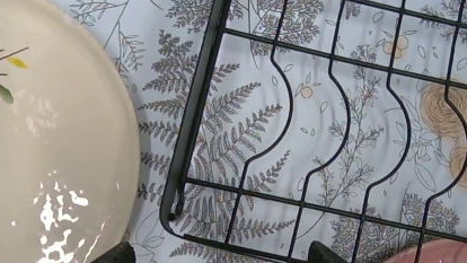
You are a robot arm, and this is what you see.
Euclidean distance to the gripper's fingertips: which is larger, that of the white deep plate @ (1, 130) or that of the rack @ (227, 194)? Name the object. The white deep plate
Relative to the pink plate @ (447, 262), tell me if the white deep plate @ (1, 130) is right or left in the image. Left
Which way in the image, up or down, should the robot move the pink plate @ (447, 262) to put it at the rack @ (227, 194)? Up
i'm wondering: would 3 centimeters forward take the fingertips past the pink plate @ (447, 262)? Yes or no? No
